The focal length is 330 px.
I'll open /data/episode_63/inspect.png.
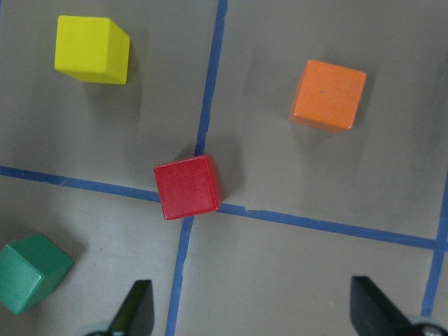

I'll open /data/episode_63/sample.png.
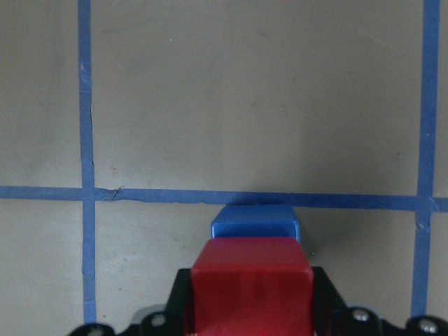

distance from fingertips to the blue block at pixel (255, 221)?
approximately 1.4 in
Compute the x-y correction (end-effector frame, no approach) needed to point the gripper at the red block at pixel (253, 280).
right 0.0 in / up 0.5 in
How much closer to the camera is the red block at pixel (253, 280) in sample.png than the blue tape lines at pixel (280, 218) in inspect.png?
7.1 in
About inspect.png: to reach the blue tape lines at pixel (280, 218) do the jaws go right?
yes
